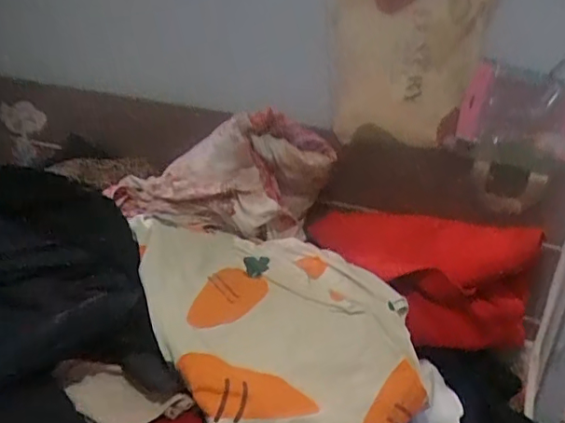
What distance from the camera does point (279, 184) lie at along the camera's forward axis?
115.0 centimetres

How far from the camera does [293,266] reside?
0.954 m

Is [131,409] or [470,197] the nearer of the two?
[131,409]

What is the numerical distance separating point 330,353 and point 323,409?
8.7cm

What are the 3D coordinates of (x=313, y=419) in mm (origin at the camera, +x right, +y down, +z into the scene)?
(42, 278, 735)

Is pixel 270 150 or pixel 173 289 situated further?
pixel 270 150

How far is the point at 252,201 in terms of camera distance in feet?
3.656

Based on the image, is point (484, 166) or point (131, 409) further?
point (484, 166)

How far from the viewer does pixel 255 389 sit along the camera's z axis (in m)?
0.726

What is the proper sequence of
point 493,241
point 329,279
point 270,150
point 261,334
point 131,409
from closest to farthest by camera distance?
point 131,409 → point 261,334 → point 329,279 → point 493,241 → point 270,150

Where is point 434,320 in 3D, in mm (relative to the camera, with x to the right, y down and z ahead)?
(287, 208, 1037)

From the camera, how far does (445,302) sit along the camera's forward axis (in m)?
1.033

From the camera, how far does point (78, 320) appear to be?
0.721 m

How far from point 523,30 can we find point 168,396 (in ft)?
2.986

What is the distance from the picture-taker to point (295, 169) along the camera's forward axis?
3.790ft

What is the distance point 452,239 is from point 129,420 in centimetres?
68.4

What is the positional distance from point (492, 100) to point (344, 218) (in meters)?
0.377

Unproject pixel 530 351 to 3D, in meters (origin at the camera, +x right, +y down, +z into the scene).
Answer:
(0.500, 0.283, 1.096)

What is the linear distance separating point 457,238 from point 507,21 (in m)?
0.429

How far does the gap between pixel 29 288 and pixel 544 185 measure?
0.903 m

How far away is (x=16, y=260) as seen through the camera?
751 millimetres

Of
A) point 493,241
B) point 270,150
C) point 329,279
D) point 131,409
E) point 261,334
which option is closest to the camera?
point 131,409

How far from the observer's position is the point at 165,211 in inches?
44.29
